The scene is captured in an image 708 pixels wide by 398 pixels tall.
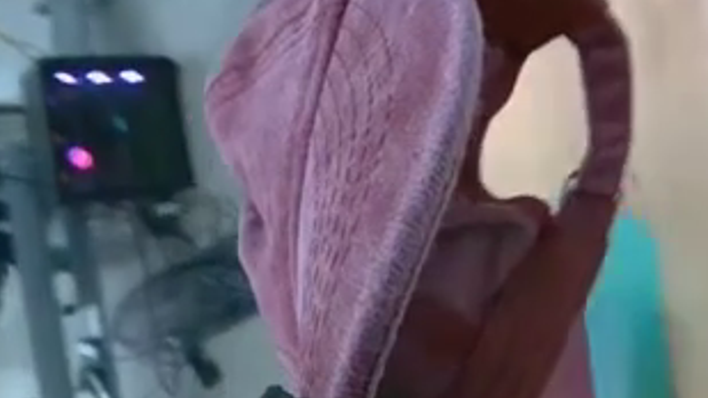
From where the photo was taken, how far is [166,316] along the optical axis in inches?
68.57

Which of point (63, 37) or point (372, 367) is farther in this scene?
point (63, 37)

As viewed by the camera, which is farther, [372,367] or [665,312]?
[665,312]

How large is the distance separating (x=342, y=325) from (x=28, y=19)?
315.7 centimetres

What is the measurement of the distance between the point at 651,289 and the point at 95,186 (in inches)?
83.80

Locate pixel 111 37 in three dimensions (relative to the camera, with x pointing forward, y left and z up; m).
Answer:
(2.896, 0.961, 0.638)

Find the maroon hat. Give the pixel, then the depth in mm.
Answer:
[335, 392], 89 mm

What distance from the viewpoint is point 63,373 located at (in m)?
2.431

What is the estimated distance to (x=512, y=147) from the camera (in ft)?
1.437

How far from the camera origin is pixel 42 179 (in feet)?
7.308

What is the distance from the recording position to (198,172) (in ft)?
7.958

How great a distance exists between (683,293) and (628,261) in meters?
0.047

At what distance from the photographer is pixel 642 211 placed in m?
0.382

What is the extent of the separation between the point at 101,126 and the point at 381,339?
237.0 centimetres

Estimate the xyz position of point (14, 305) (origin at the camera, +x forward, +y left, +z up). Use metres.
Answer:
(2.401, 1.165, -0.361)

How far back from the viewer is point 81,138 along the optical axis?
7.433 ft

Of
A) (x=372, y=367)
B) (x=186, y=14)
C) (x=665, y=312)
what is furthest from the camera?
(x=186, y=14)

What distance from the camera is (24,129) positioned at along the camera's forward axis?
2.338 metres
